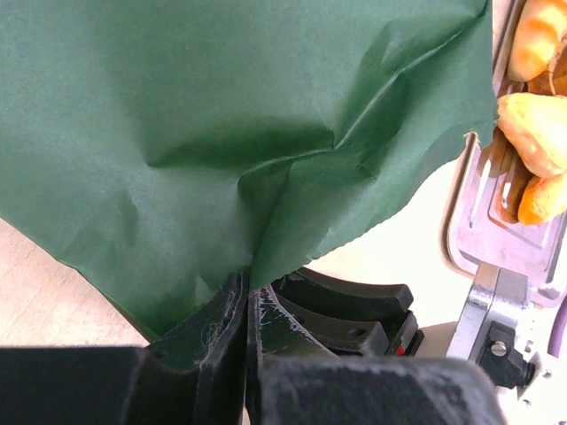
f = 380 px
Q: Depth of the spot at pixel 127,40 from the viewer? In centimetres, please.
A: about 14.4 cm
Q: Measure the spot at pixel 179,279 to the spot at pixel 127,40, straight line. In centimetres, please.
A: about 9.6 cm
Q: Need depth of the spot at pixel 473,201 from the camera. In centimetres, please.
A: about 40.2 cm
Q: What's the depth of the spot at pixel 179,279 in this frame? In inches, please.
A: about 6.1 in
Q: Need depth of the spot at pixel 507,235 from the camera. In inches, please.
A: about 17.3 in
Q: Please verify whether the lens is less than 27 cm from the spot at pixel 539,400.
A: yes
